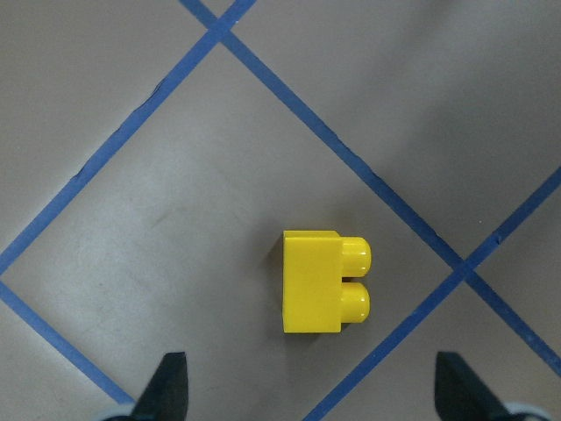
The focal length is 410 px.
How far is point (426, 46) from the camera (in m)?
0.277
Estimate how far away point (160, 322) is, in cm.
29.1
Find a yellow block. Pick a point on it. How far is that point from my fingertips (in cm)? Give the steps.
Where the fingertips would meet: at (314, 358), depth ≈ 16.0 cm
Yellow block: at (320, 302), depth ≈ 26.1 cm
Forward = object depth - fingertip depth = 26.1 - 16.0 = 10.1 cm
Right of the fingertips ≈ 1.2 cm
Down from the fingertips ≈ 0.0 cm
Straight-line distance = √(forward² + right² + down²) = √(10.1² + 1.2² + 0.0²) = 10.2 cm
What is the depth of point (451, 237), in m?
0.291
